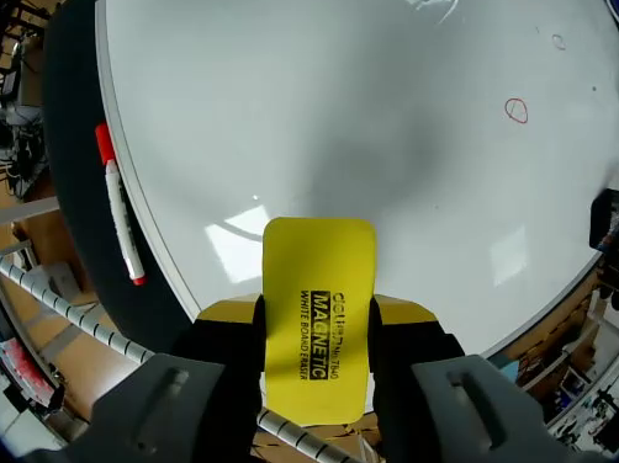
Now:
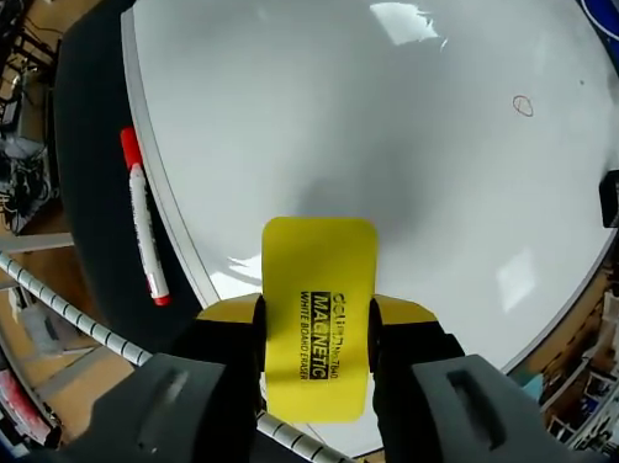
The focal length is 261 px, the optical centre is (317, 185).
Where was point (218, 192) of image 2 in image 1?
[179, 190]
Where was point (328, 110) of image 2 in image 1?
[284, 110]
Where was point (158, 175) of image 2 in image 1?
[130, 173]
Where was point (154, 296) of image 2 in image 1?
[132, 277]
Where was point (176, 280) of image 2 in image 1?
[150, 264]
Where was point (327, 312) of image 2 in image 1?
moved
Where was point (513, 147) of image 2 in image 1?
[495, 157]
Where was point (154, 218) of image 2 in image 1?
[129, 209]
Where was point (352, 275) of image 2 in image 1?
moved
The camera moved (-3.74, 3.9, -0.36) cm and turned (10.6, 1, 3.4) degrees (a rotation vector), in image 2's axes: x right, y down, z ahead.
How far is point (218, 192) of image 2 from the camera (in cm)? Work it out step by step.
Same point in image 1: (179, 190)
Lens distortion: too large to triangulate
Depth ≈ 18.1 cm
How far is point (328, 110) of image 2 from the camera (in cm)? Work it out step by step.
Same point in image 1: (284, 110)
Lens distortion: small
Corrected for the turn = (284, 110) rotated by (-10.6, -1, -3.4) degrees = (278, 162)
Parallax in y = 162 - 110 = 52 px
Pixels from centre = 162 - 185 = -23 px
Depth = (focal length × move down - pixels from centre × move ahead) / parallax = (261 × 3.9 - (-23) × (-0.36)) / 52 = (1017.9 - 8.28) / 52 = 1009.62 / 52 = 19.4 cm
